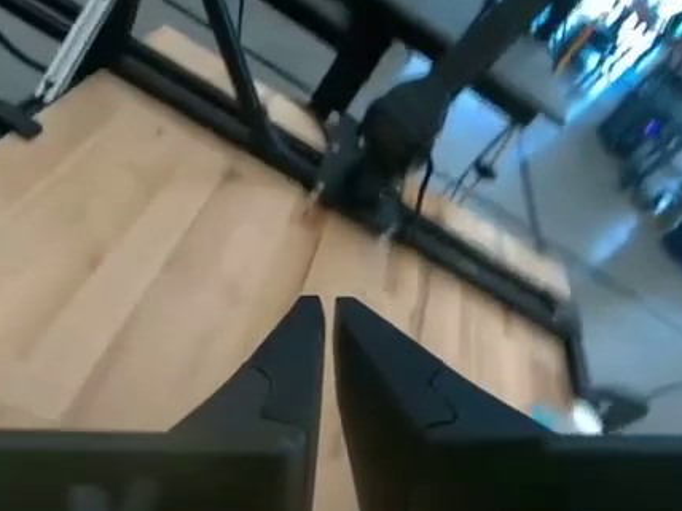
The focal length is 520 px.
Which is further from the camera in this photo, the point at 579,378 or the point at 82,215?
the point at 579,378

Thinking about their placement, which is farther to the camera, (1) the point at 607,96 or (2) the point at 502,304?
(1) the point at 607,96

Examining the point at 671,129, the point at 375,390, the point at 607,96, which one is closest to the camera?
the point at 375,390

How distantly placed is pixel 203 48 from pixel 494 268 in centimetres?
53.4

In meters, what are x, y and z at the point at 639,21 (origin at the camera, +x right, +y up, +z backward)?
(2.516, 1.988, -4.663)

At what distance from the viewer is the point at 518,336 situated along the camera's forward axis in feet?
2.353

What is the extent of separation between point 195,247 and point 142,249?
0.179 ft

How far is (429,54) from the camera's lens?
95.4 cm

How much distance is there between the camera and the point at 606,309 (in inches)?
115.02

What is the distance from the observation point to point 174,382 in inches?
16.01

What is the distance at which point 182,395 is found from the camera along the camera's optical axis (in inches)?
15.89

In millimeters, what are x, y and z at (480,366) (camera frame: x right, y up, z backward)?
(163, -133, -632)

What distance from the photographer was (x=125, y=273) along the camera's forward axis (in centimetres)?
44.4

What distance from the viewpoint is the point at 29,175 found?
17.83 inches

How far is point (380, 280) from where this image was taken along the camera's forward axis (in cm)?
63.4

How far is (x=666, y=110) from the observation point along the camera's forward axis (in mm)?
4521

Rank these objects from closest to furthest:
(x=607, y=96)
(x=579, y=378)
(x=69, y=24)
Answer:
(x=69, y=24) < (x=579, y=378) < (x=607, y=96)

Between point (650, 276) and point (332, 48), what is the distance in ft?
10.907

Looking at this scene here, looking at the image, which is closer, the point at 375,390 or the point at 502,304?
the point at 375,390

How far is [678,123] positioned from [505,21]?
4.693 m

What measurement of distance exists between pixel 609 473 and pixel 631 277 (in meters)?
3.788

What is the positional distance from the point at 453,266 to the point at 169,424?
45.4 cm

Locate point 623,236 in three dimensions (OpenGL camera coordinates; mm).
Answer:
(1941, 131, -3781)
